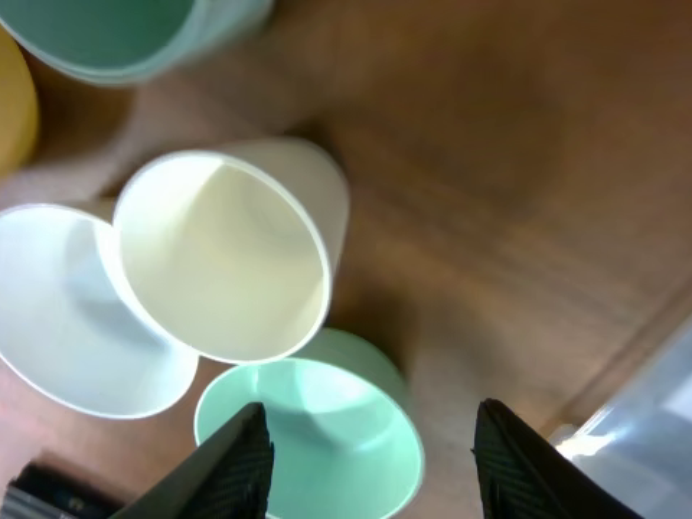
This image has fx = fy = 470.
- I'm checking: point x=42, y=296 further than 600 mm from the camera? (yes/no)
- No
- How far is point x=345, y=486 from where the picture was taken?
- Looks like 27.9 cm.
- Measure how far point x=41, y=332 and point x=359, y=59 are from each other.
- Best guess: 22.7 cm.
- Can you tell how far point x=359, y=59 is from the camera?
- Looks like 20.0 cm.
